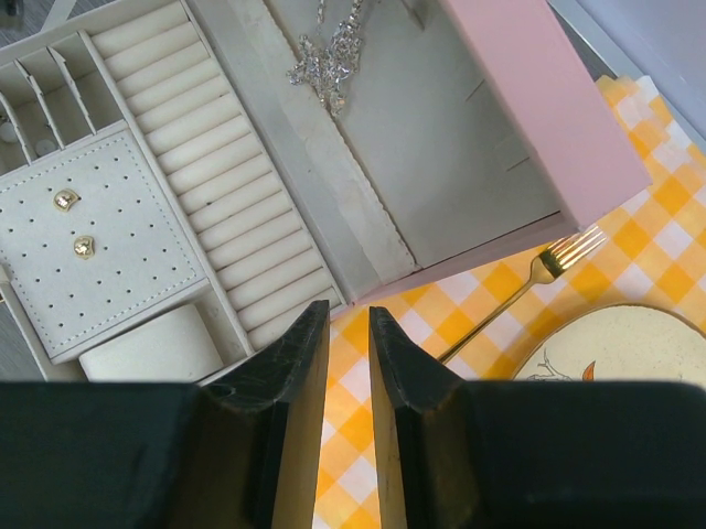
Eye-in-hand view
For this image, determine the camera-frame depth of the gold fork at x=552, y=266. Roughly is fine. 34 centimetres
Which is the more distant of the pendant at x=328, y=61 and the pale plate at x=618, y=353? The pale plate
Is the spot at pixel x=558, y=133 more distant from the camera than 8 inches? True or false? False
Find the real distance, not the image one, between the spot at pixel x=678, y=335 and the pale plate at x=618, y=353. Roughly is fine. 5 centimetres
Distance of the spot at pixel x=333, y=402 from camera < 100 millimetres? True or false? False
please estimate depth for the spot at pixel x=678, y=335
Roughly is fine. 33 centimetres
